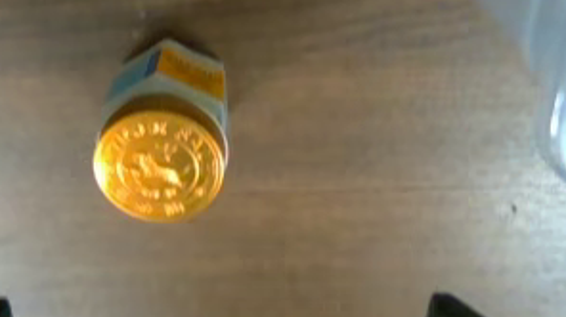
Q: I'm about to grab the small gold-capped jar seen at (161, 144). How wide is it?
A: Around 3.6 cm
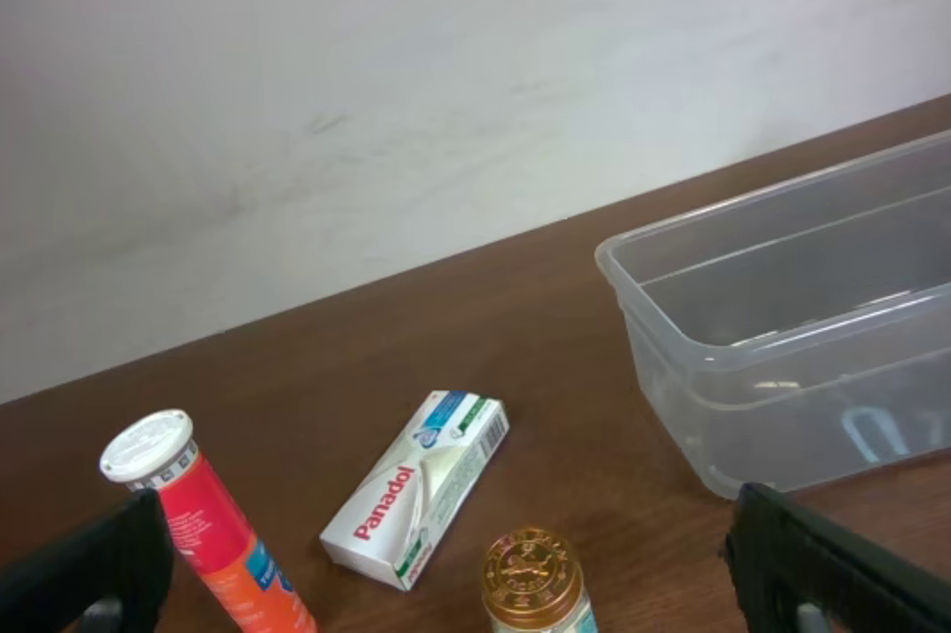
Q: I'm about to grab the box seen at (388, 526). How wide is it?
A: Around 5.2 cm
